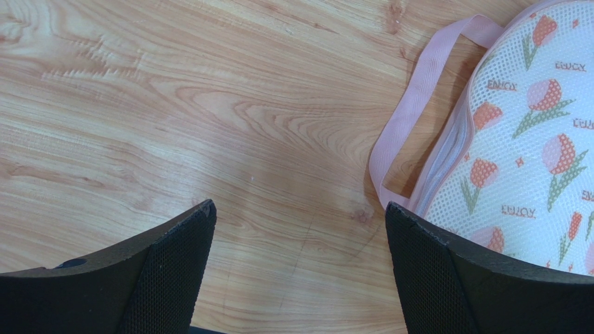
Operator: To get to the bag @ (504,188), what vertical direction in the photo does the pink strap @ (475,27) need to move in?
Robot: down
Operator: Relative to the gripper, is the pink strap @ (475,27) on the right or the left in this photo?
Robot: right
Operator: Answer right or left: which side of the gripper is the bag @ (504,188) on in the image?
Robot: right
